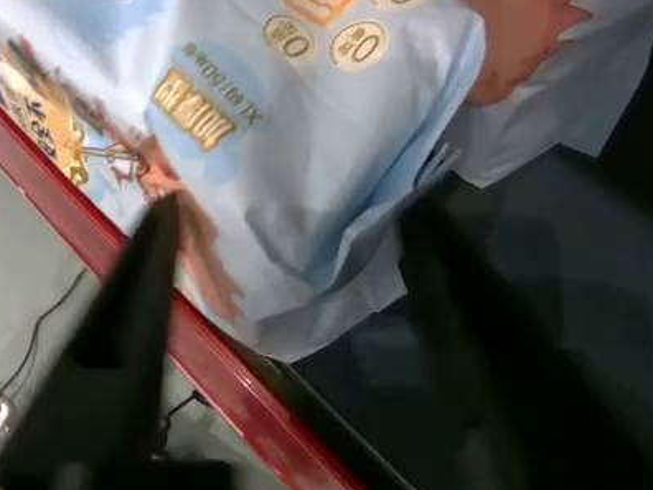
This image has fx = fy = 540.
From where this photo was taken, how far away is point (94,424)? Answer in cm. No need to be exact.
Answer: Approximately 7 cm.
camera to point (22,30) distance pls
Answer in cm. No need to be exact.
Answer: Approximately 11 cm.
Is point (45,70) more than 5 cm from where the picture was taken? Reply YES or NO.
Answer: YES
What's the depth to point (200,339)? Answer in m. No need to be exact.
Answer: The camera is 0.19 m from point (200,339).
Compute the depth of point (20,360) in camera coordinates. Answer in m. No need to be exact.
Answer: Point (20,360) sits about 1.06 m away.
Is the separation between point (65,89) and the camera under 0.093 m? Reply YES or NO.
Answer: NO
